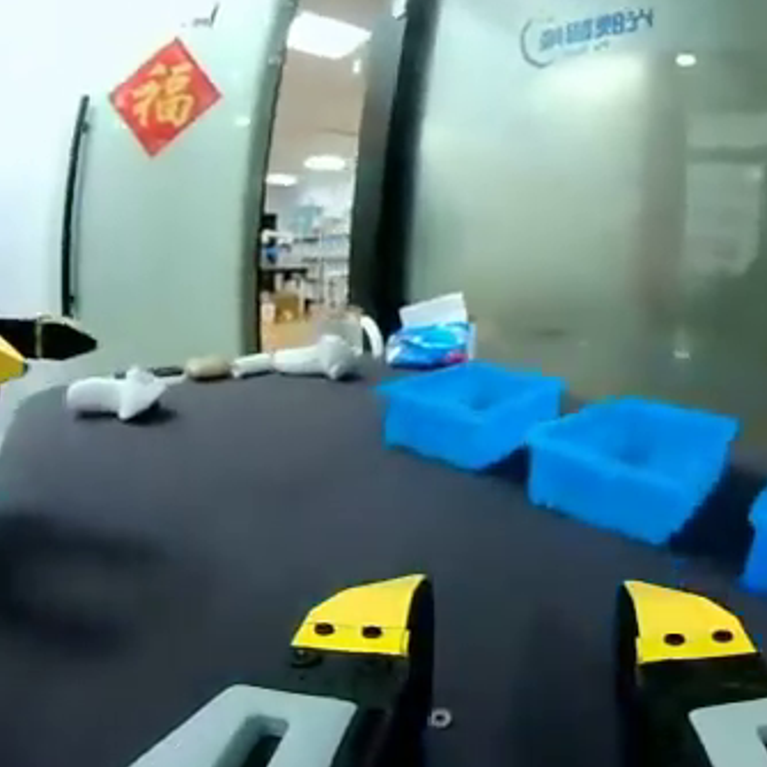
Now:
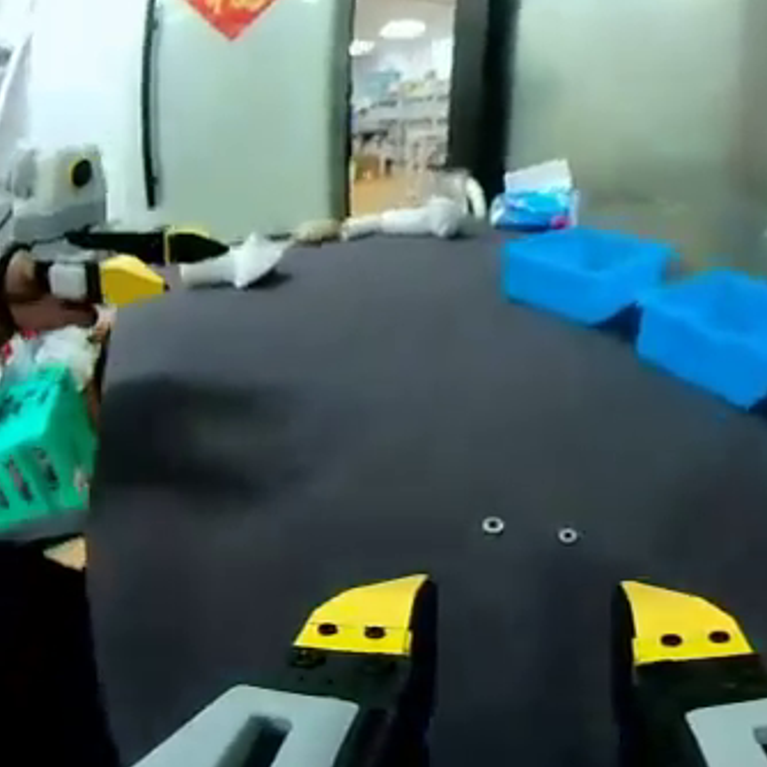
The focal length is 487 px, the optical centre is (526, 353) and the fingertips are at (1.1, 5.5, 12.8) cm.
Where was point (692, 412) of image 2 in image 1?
[594, 560]
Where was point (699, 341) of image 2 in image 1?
[600, 477]
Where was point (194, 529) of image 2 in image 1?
[53, 675]
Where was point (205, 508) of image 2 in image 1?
[66, 655]
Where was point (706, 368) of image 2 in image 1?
[610, 507]
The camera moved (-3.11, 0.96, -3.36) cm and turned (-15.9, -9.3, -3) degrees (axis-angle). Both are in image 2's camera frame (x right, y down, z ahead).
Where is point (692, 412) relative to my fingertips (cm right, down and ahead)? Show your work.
Same point in image 1: (594, 560)
Lens distortion: too large to triangulate
Depth by eye: about 32.7 cm
Right of the camera: about 11.6 cm
Down from the camera: about 4.1 cm
From the fingertips = (right, down, depth) - fingertips = (11.6, 4.1, 32.7) - (1.1, 5.5, 12.8) = (10.5, -1.4, 19.9) cm
If I closed now, would that point be between the fingertips? no
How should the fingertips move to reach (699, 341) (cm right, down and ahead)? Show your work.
Same point in image 1: (600, 477)
Lens distortion: too large to triangulate
Depth by eye: about 34.7 cm
Right of the camera: about 12.8 cm
Down from the camera: about -1.0 cm
From the fingertips = (right, down, depth) - fingertips = (12.8, -1.0, 34.7) - (1.1, 5.5, 12.8) = (11.7, -6.5, 21.9) cm
If I closed now, would that point be between the fingertips? no
